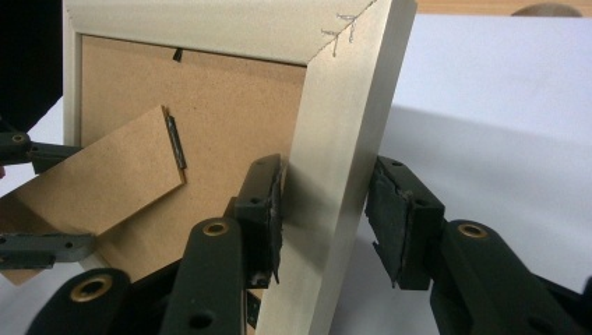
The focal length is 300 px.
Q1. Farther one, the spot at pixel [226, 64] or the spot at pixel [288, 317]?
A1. The spot at pixel [226, 64].

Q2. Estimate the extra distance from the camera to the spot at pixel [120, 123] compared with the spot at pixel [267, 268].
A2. 11.6 centimeters.

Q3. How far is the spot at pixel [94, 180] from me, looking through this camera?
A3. 16.9 centimeters.

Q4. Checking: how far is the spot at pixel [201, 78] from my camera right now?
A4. 13.6 centimeters.

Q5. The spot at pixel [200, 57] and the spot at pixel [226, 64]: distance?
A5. 2.2 centimeters.

